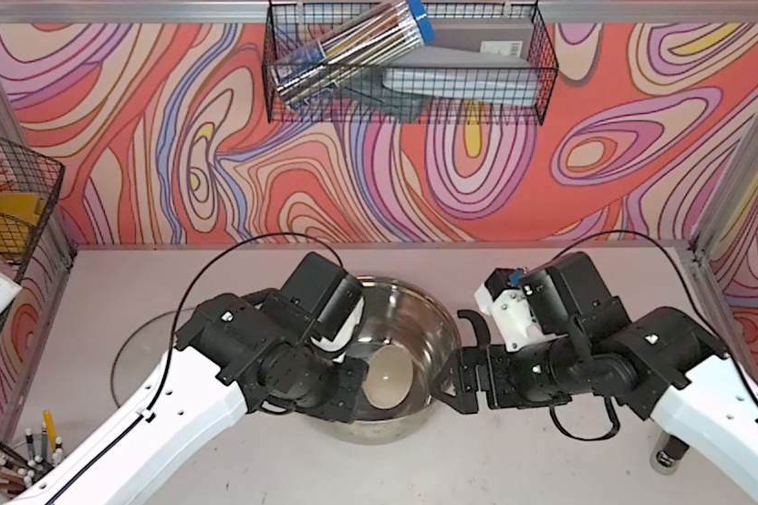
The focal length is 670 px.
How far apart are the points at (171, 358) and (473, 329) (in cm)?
56.3
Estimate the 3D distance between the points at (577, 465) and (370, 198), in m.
0.562
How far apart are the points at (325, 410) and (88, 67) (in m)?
0.673
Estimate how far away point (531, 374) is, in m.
0.644
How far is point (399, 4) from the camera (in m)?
0.802
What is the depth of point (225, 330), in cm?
51.0
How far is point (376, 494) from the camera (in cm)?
93.5
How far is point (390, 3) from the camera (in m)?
0.813
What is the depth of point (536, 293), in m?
0.599
